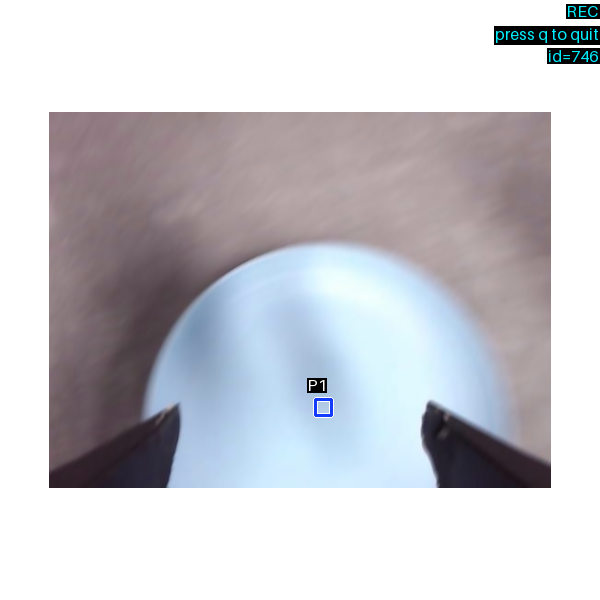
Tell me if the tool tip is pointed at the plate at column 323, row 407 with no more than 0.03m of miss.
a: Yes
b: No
b

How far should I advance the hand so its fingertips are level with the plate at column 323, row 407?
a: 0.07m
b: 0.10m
b

